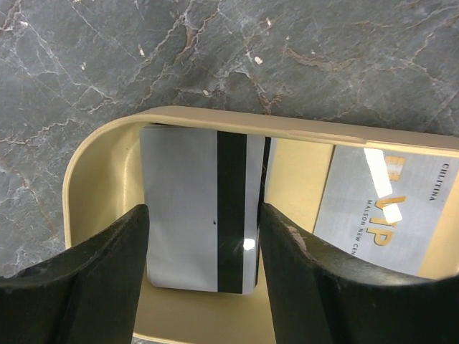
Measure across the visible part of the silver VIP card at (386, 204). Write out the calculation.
Real size ~ 5.4 cm
Endpoints: (325, 189), (439, 217)
Apparent size = sqrt((439 - 325)**2 + (217 - 189)**2) = 117 px
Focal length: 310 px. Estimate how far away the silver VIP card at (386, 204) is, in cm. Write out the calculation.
Depth = focal length * real size / apparent size = 310 * 5.4 / 117 = 14.3 cm
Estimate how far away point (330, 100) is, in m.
0.138
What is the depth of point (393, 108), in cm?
13.6
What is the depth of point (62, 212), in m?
0.176
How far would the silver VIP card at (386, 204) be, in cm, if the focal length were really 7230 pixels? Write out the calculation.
Depth = focal length * real size / apparent size = 7230 * 5.4 / 117 = 333.7 cm
